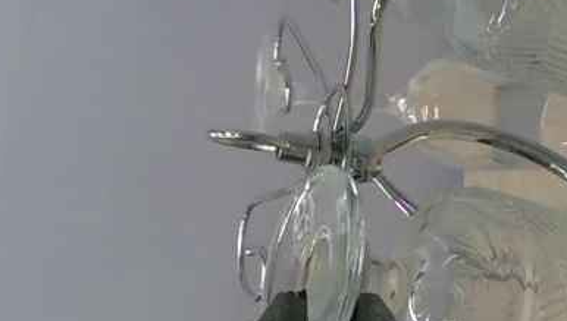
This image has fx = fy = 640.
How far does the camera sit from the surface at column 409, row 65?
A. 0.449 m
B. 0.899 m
B
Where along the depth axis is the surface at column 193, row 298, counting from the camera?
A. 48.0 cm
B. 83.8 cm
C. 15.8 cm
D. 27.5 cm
B
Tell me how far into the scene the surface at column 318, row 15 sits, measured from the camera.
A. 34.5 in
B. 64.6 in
A
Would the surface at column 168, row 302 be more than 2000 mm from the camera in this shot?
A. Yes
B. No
B
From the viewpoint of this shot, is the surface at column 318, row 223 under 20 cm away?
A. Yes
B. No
A
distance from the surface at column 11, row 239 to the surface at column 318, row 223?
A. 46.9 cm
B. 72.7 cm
B
